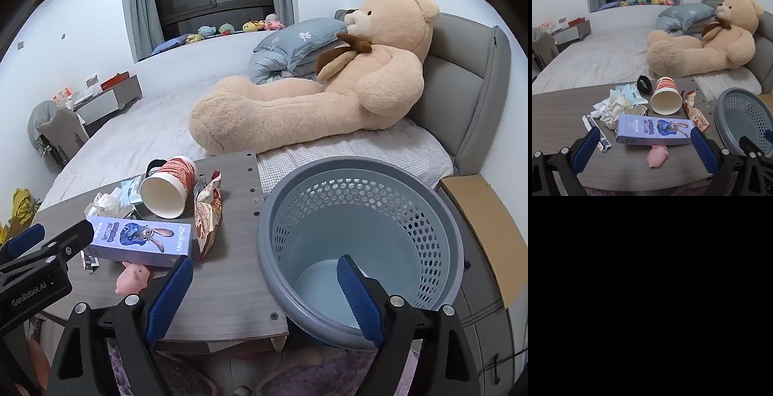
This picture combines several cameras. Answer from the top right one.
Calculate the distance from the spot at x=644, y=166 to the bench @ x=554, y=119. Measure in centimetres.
Somewhere around 29.6 centimetres.
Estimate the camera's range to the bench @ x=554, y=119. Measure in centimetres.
23.9 centimetres, roughly.
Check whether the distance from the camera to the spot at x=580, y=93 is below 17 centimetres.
no
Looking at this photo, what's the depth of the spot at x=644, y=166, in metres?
Its depth is about 0.185 metres.
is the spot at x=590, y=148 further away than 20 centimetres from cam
no
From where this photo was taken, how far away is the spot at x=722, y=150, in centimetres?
The camera is 6.6 centimetres from the spot at x=722, y=150.
